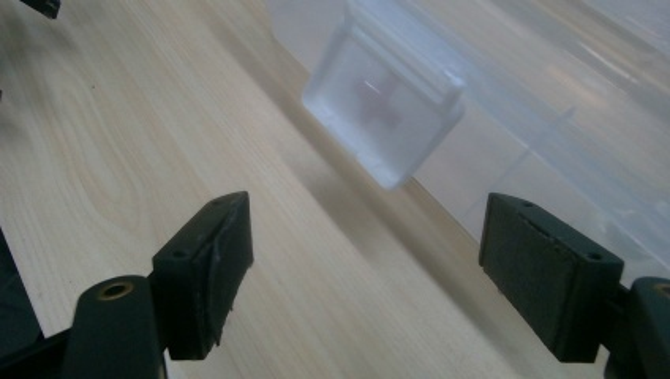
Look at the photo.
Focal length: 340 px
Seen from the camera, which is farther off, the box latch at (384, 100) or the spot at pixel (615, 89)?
The spot at pixel (615, 89).

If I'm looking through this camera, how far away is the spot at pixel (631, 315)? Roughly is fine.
6 cm.

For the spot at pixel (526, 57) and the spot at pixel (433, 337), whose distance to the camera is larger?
The spot at pixel (526, 57).

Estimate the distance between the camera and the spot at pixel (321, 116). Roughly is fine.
17 cm.

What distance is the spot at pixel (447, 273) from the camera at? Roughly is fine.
19 cm.

